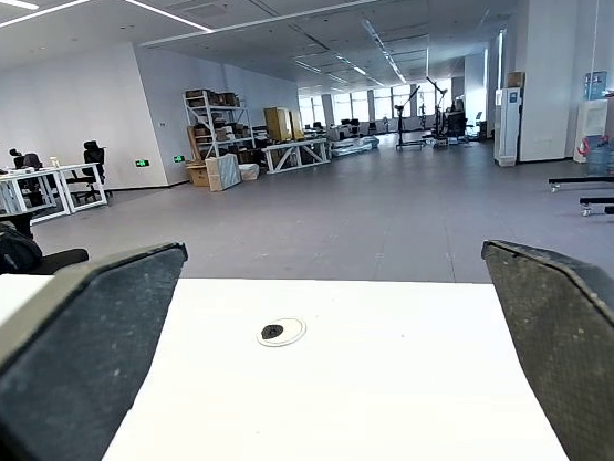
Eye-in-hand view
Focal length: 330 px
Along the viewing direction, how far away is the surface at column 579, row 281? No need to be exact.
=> 59 mm.
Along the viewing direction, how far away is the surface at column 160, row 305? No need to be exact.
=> 86 mm.
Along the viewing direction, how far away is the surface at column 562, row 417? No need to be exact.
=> 61 mm.
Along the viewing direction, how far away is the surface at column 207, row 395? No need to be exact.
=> 322 mm.
